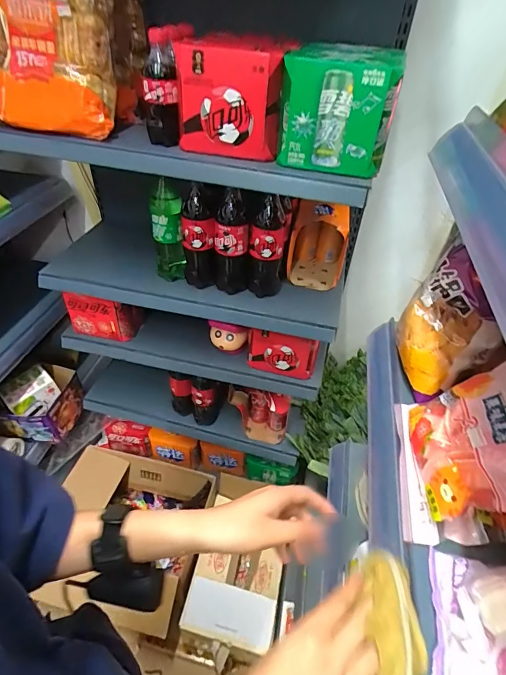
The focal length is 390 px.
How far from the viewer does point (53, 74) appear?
61.2cm

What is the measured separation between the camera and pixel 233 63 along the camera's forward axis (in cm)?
55.3

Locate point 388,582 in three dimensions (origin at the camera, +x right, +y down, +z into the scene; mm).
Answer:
(107, 194, 309)

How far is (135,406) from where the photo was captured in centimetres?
120.2

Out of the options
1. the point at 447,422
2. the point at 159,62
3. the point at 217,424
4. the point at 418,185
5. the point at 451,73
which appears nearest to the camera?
the point at 447,422

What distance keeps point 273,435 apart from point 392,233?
68.3 centimetres

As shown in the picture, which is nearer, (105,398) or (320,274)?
(320,274)

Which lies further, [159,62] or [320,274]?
[320,274]

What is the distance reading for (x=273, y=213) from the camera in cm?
76.5

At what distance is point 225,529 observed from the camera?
0.343m

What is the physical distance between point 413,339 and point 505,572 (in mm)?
243

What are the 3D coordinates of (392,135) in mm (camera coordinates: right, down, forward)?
(329, -475, 920)

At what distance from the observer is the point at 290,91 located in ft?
1.851

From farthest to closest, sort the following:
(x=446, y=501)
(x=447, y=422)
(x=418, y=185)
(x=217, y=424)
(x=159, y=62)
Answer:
(x=217, y=424) → (x=418, y=185) → (x=159, y=62) → (x=447, y=422) → (x=446, y=501)

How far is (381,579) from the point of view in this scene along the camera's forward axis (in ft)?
1.032

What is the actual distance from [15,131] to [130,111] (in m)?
0.206

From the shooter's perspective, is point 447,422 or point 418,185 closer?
point 447,422

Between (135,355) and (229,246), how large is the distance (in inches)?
16.44

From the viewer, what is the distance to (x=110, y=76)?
663mm

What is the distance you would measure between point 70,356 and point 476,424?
4.426 ft

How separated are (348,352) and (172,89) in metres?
0.980

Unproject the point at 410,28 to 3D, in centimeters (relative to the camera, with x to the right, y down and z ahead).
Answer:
(29.5, -57.6, 73.0)

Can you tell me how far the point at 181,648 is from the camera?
1.133m
